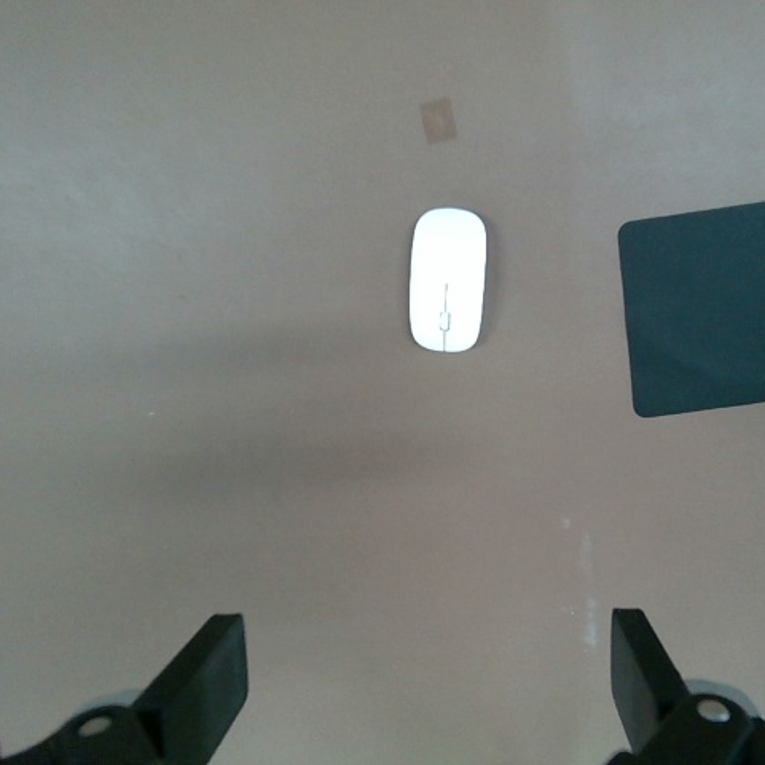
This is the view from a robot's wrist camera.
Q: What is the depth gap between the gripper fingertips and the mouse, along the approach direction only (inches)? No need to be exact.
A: approx. 13in
